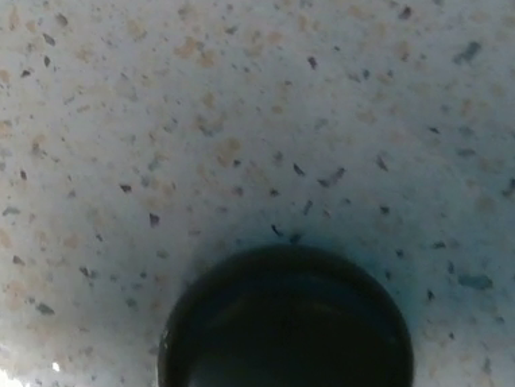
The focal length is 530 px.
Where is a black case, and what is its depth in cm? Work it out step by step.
Location: (285, 364)
Opposite edges: (159, 367), (413, 367)
Size in pixels = 413 - 159 = 254 px
Physical size ≈ 4.8 cm
Distance = focal length · physical size / size in pixels = 530 · 4.8 / 254 = 10.0 cm
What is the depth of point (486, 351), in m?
0.115
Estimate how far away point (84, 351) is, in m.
0.115
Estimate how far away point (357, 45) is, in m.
0.101
